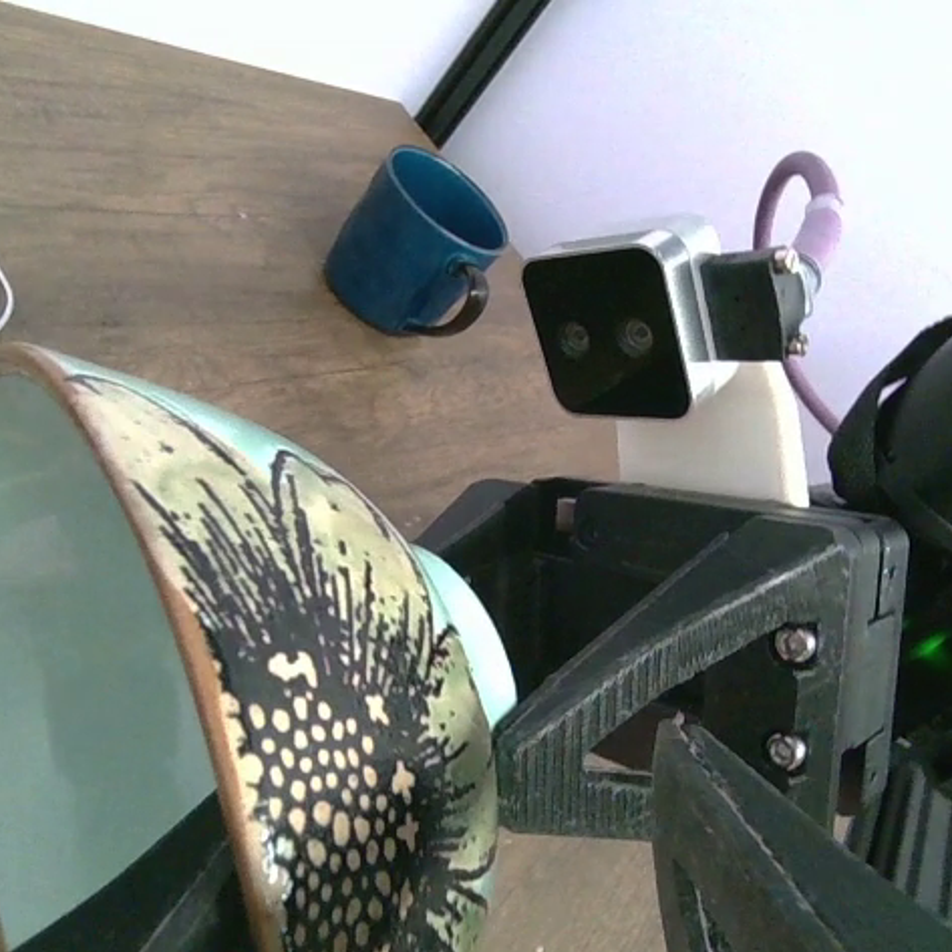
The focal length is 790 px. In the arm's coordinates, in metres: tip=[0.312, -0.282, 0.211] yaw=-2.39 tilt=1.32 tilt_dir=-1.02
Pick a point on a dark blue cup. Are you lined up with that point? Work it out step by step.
Dark blue cup: pixel (423, 232)
Going straight down, the gripper lands at: (492, 777)
Offset right in the image ≈ 0.039 m (measured in the arm's xy plane; from this camera angle, the point appears left of the landing spot)
Offset up in the image ≈ 0.384 m
Image right, in the arm's axes = (cos(yaw), sin(yaw)) = (cos(-2.39), sin(-2.39)) = (-0.731, -0.683)
Image up, in the arm's axes = (-sin(yaw), cos(yaw)) = (0.683, -0.731)
Move = offset right × image right + offset up × image up = 0.039 × (-0.731, -0.683) + 0.384 × (0.683, -0.731) = (0.234, -0.307) m
Goal = tip + move = (0.312, -0.282) + (0.234, -0.307) = (0.546, -0.589) m
Length of the move = √(0.234² + (-0.307)²) = 0.386 m
Lined up (within 0.02 m)? 0.386 ≥ 0.02, so no
